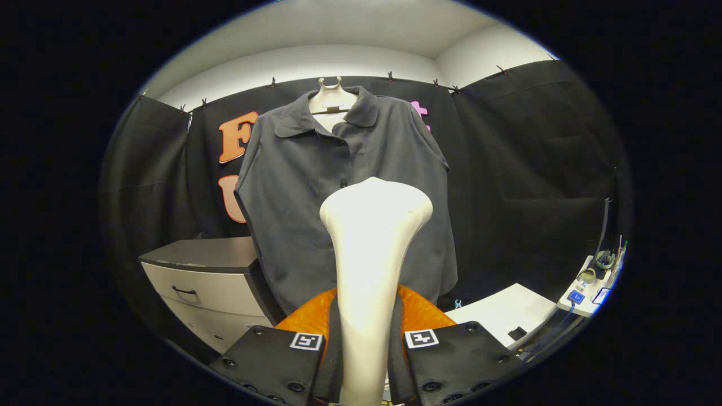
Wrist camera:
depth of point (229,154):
85 centimetres.
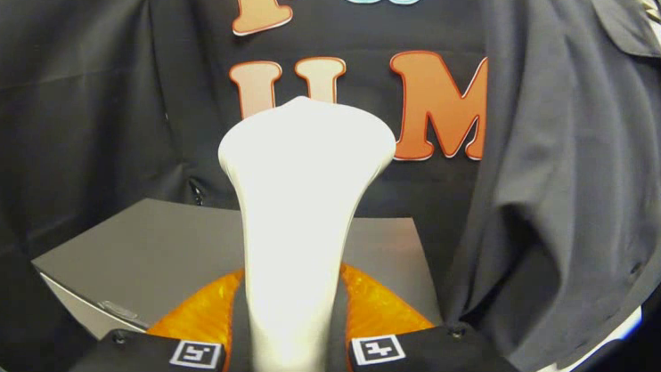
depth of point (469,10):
60 centimetres.
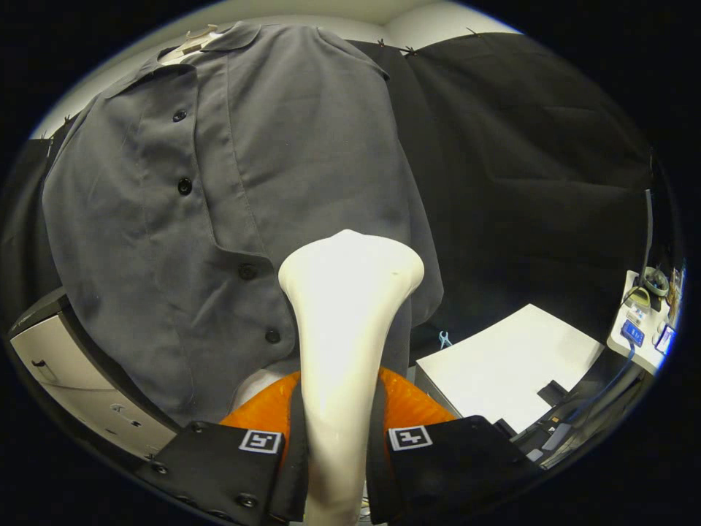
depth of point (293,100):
18 centimetres.
